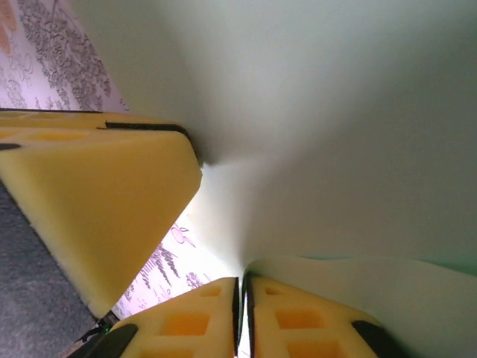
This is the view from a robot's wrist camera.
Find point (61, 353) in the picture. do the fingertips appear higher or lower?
higher
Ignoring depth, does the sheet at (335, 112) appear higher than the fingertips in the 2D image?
yes
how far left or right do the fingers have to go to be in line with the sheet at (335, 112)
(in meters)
right by 0.015
